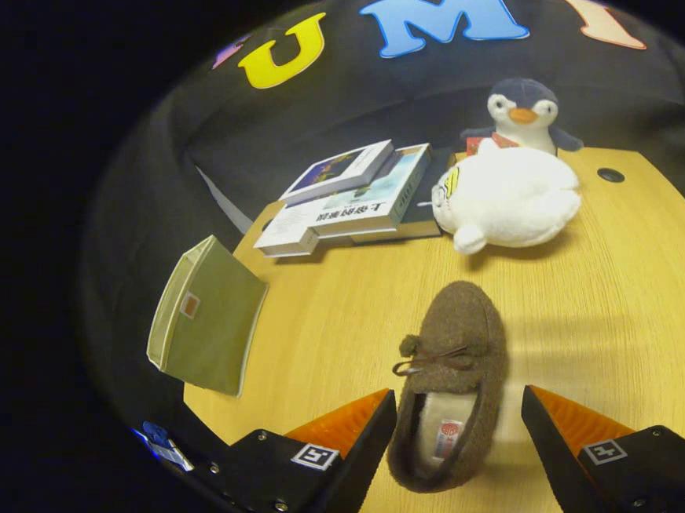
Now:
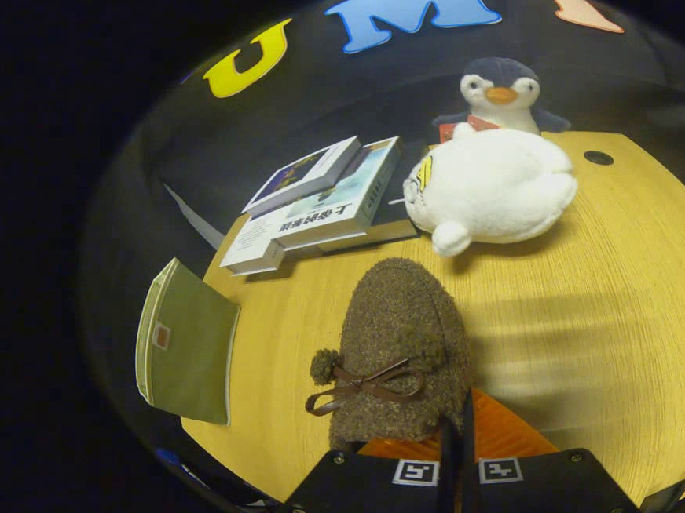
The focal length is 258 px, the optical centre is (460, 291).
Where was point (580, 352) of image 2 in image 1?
[570, 345]
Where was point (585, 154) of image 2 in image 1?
[598, 171]
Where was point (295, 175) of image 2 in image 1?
[332, 171]
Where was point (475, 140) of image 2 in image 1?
[497, 156]
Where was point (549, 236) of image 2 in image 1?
[553, 244]
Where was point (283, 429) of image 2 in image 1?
[295, 403]
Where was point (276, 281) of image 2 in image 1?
[306, 265]
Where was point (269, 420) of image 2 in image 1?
[282, 389]
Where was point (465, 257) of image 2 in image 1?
[480, 256]
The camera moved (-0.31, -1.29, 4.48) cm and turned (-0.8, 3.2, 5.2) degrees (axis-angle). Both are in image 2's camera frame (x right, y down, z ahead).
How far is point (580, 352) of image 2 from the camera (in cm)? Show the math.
In image 1: (570, 345)
Lens distortion: too large to triangulate
Estimated depth: about 21.8 cm
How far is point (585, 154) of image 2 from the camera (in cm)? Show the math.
In image 1: (598, 171)
Lens distortion: too large to triangulate
Estimated depth: about 37.0 cm
